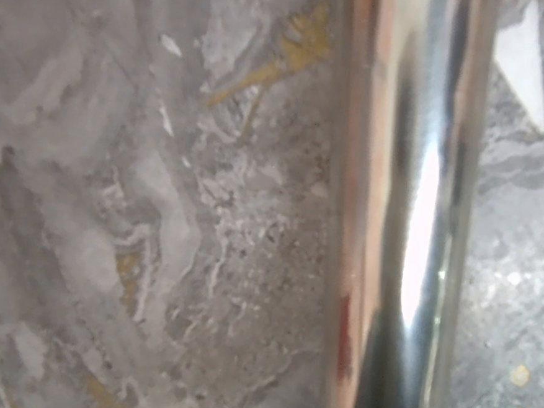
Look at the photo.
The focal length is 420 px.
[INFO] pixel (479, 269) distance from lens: 0.074m.
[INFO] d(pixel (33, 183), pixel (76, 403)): 0.044m.
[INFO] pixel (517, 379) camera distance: 0.076m.
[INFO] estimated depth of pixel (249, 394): 0.087m.
